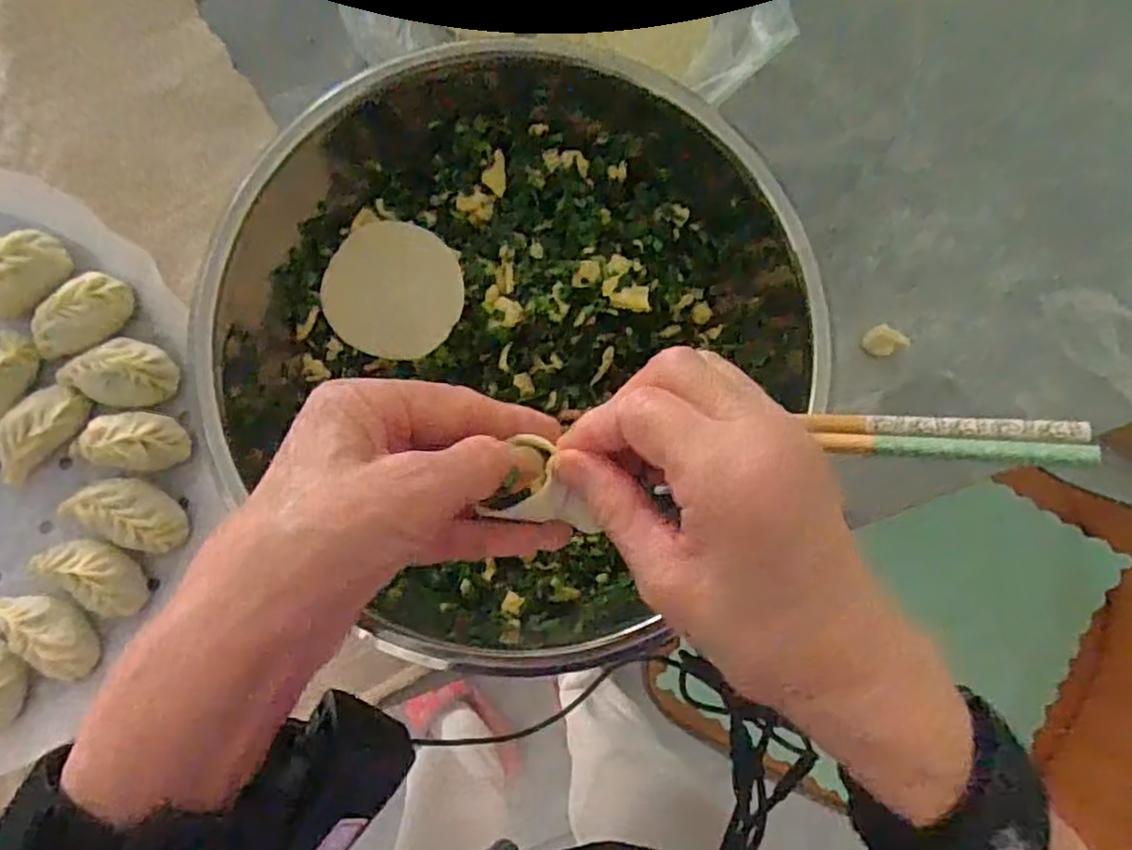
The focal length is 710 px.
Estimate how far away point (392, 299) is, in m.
0.333
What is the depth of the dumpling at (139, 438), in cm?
33.9
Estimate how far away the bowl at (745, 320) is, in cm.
33.0
